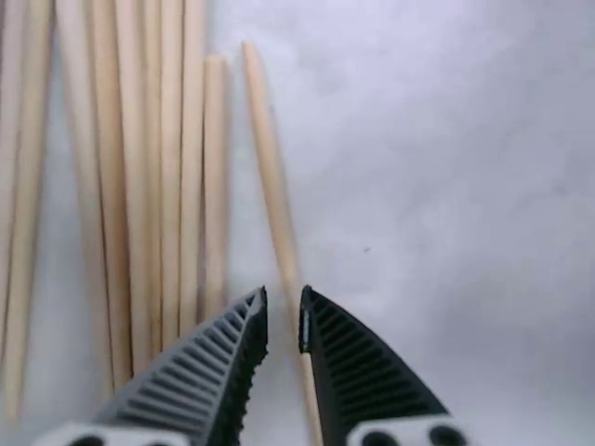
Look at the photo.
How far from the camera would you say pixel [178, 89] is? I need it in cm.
12.9
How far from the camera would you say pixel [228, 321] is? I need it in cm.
11.3
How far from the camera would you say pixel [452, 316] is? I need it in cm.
15.2
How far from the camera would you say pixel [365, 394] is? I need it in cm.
8.8
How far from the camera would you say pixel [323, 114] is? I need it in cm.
13.2
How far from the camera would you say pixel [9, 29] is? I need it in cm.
12.3
